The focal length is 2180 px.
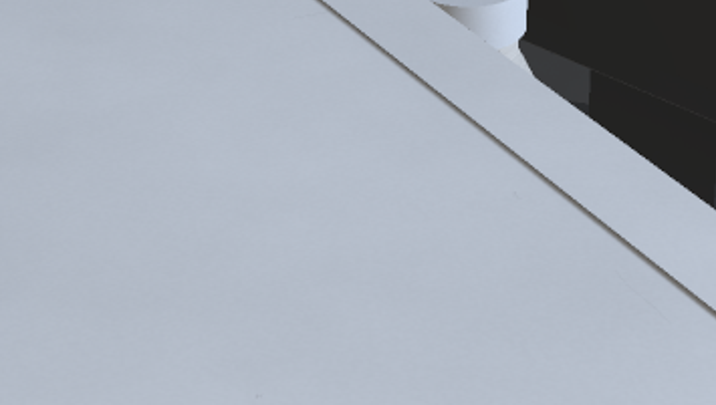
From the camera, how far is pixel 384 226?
0.309 m

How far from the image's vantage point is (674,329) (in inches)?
11.27

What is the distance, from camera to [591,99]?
75.2cm

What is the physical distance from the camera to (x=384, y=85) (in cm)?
34.4

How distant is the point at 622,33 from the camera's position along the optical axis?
0.714 m
